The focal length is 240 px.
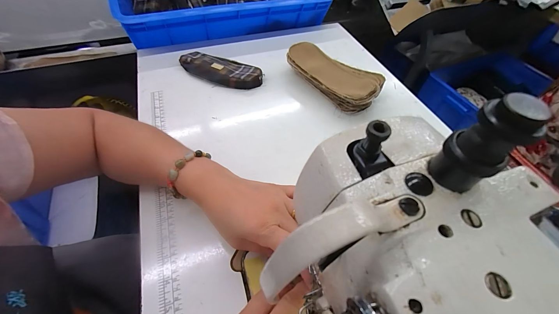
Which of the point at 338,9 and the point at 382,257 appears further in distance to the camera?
the point at 338,9

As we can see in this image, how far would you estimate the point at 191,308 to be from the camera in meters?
0.257

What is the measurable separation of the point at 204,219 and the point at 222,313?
0.365 ft

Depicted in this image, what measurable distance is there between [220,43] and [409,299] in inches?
24.80

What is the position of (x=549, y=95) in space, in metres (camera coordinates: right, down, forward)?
(0.777, -0.178, 0.677)

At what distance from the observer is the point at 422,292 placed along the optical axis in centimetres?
7.7

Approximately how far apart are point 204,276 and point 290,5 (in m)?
0.606

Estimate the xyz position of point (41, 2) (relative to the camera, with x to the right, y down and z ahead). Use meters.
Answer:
(-0.665, -0.434, 0.659)

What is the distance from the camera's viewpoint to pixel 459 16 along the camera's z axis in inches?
34.68

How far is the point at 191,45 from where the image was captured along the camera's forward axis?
22.27 inches

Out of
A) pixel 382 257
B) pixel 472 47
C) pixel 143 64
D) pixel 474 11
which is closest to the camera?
pixel 382 257

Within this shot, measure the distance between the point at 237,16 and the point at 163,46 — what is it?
18.9 cm

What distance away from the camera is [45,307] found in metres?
0.246

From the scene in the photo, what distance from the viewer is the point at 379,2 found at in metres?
0.866

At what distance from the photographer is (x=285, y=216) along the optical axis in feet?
0.814

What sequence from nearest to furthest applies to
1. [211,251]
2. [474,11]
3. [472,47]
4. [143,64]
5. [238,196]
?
[238,196] → [211,251] → [143,64] → [474,11] → [472,47]

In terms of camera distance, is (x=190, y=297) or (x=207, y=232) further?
(x=207, y=232)

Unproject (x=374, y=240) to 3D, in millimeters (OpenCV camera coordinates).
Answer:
(36, 32, 90)

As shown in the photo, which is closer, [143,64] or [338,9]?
[143,64]

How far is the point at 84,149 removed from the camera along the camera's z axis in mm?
298

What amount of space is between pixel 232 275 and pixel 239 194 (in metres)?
0.102

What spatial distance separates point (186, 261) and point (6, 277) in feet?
0.512

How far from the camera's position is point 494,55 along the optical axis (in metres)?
1.147
